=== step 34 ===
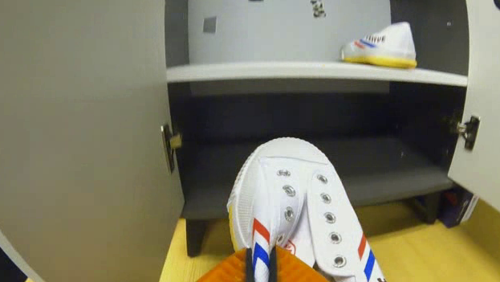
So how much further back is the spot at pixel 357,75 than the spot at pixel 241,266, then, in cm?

16.0

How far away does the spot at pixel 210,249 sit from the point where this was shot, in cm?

38.6

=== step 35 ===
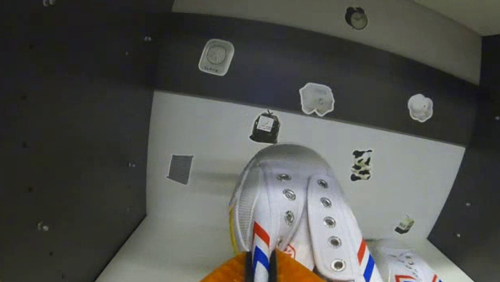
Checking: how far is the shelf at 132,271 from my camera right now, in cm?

22.5

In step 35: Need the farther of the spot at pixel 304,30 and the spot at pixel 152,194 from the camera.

spot at pixel 152,194

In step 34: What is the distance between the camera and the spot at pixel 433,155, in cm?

38.7

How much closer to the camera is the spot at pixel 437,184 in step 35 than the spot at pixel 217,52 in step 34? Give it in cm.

19.2

